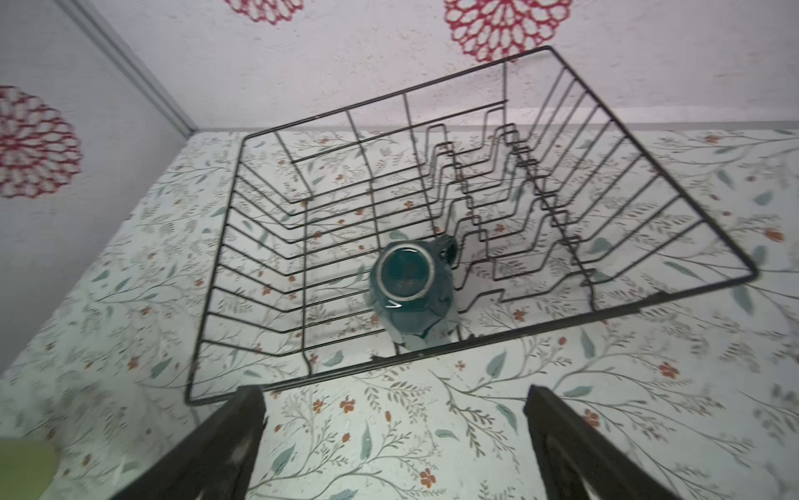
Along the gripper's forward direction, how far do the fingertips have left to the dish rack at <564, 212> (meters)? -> about 0.285 meters
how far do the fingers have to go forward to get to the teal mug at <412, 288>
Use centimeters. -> about 11.7 centimeters
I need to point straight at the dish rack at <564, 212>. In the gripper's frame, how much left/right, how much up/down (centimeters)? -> right: 22.7 centimeters; down: 4.6 centimeters
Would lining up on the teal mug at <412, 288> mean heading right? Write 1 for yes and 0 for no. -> 1
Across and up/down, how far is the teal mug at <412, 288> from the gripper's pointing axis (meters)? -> right: 0.014 meters; down: 0.040 meters
